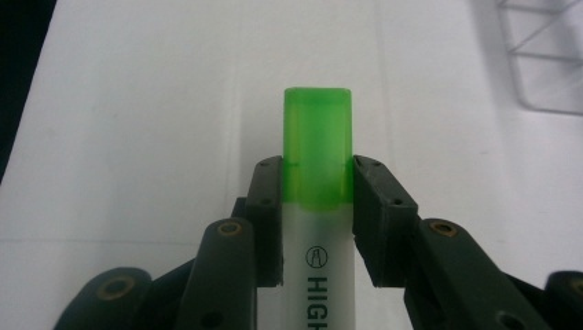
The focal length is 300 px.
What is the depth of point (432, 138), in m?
0.182
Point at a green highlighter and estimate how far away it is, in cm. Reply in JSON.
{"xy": [318, 250], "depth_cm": 9.0}
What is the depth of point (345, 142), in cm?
9.7
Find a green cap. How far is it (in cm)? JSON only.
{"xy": [318, 112], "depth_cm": 9.7}
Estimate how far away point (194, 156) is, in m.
0.161
